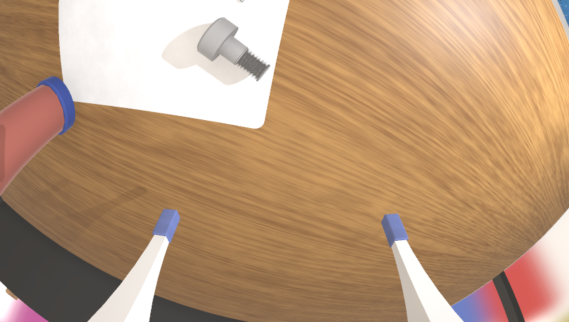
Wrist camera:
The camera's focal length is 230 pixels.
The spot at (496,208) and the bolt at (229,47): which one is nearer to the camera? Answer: The bolt at (229,47).
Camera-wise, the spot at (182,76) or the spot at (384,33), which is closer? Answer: The spot at (384,33).
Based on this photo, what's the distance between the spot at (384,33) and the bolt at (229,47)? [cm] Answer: About 14.4 cm.
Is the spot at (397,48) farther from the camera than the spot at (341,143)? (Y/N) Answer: N.
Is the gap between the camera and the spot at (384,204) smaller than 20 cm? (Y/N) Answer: N.
